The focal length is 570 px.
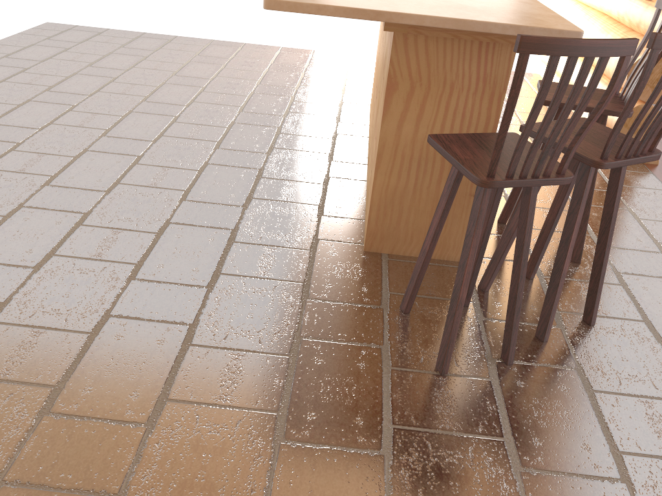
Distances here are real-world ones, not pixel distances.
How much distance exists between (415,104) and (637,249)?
170 centimetres

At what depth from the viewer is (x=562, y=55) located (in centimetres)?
162

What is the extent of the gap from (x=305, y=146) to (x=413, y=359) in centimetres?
228

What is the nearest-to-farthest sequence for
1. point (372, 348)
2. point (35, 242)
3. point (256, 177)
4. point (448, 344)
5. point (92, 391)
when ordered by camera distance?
point (92, 391) → point (448, 344) → point (372, 348) → point (35, 242) → point (256, 177)

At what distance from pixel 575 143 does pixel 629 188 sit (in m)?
2.55

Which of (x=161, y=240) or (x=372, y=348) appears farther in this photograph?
(x=161, y=240)

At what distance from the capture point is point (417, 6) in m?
2.26

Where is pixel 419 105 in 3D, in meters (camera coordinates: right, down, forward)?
(0.41, -0.65, 2.63)

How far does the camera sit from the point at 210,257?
9.47ft

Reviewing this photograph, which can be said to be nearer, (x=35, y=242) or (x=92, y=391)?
(x=92, y=391)

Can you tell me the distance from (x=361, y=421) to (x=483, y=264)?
1.32 m

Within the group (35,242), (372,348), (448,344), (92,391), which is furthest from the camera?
(35,242)

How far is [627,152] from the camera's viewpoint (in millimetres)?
2157

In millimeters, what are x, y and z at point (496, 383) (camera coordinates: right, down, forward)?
(664, 542, 2296)

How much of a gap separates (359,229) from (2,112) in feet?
9.76

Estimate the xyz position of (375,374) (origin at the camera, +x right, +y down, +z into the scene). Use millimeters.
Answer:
(176, 505, 2278)

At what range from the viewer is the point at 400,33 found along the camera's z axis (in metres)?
2.48

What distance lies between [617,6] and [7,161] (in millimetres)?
4752

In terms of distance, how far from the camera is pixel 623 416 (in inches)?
86.8

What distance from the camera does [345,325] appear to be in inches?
99.4

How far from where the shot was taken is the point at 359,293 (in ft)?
8.97

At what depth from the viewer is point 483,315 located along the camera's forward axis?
2670mm

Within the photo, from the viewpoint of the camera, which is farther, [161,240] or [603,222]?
[161,240]
